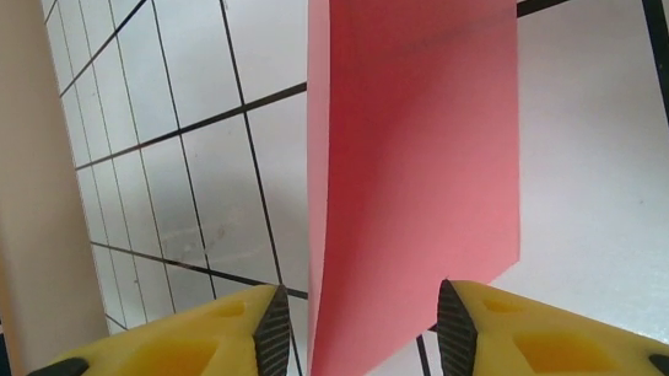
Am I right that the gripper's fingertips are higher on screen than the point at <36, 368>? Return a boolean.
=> True.
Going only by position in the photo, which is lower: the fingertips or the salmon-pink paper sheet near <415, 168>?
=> In the photo, the fingertips appear lower than the salmon-pink paper sheet near <415, 168>.
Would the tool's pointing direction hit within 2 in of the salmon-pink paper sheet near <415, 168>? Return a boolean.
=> True
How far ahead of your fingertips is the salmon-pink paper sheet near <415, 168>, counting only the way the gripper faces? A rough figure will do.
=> Close to 0.08 m.
